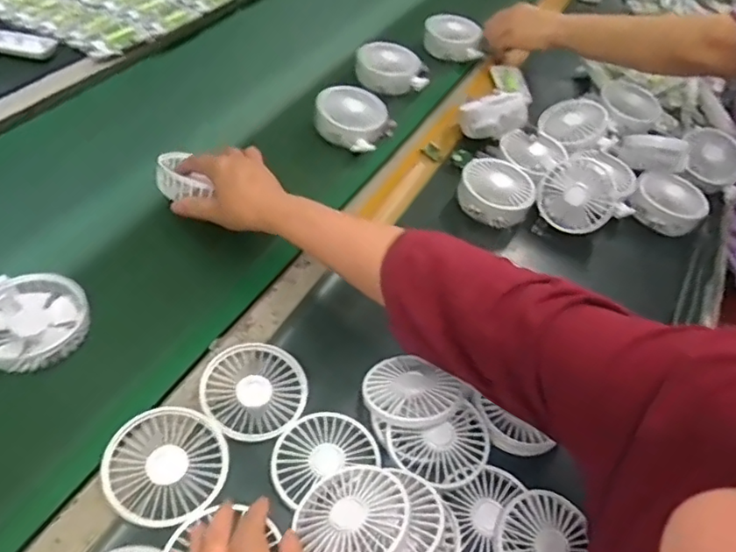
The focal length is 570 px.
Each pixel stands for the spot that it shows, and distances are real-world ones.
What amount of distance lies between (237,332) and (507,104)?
17.61 inches

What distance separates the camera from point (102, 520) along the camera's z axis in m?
0.432

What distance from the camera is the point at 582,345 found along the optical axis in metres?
0.334

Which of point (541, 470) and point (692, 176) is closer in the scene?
point (541, 470)

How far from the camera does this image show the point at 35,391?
669mm

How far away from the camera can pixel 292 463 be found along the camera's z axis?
1.520ft

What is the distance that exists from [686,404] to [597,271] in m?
0.446

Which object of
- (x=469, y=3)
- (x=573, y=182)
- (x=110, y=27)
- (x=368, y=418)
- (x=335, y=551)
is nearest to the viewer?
(x=335, y=551)

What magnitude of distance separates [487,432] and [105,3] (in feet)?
2.724

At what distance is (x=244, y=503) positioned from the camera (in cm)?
44.3

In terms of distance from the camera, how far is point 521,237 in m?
0.680

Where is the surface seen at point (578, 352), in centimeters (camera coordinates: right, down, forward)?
(12.6, 4.6, 33.3)

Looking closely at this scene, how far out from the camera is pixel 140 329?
71.1cm

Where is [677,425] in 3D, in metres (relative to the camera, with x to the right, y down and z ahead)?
(0.144, 0.069, 0.257)

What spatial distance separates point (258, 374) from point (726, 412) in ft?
1.216

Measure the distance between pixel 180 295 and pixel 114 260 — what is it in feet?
0.281

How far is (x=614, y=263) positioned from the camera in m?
0.679

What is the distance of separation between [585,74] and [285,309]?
620mm

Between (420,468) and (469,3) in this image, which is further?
(469,3)

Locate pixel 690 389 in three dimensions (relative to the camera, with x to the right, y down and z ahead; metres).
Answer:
(0.150, 0.053, 0.258)

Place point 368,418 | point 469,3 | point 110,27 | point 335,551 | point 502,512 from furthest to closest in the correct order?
point 469,3
point 110,27
point 368,418
point 502,512
point 335,551

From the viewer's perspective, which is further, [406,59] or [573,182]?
[406,59]

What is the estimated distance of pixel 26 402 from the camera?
663 millimetres
